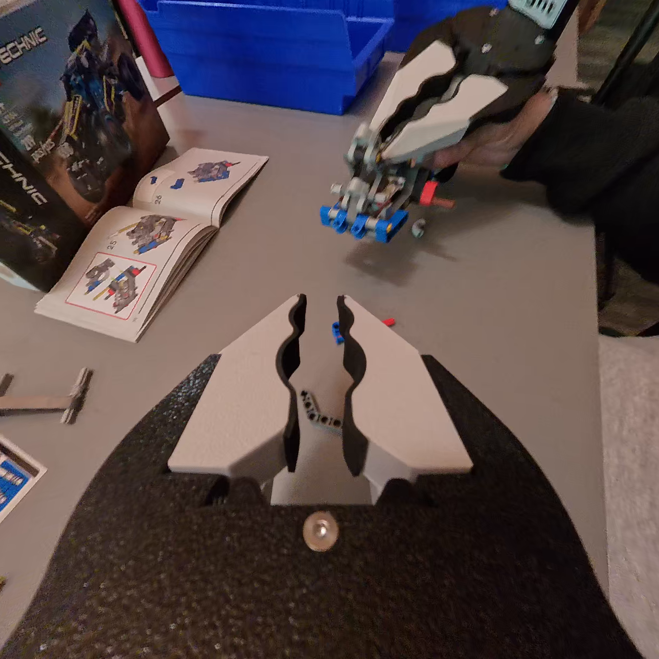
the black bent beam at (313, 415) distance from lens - 190 mm
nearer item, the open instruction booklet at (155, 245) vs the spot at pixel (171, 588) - the spot at pixel (171, 588)
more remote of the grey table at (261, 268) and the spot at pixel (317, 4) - the spot at pixel (317, 4)
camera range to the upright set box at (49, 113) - 229 mm
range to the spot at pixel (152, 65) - 481 mm
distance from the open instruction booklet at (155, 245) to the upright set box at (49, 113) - 123 mm
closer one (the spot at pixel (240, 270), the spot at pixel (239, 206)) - the spot at pixel (240, 270)
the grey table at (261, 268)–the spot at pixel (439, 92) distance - 189 mm
